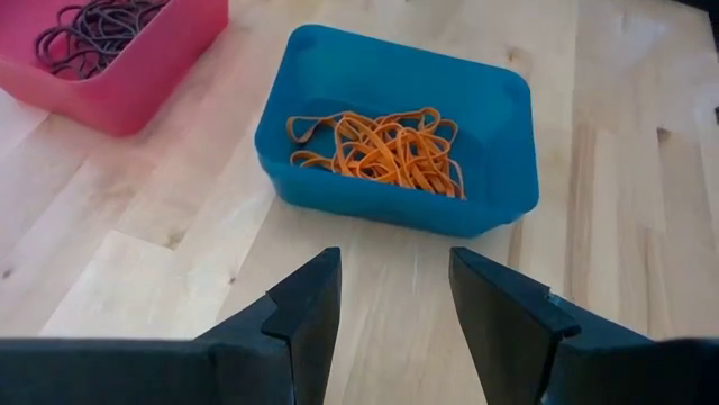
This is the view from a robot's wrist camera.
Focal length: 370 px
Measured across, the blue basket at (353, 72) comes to 0.185 m.
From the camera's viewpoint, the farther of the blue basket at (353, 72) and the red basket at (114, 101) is the blue basket.
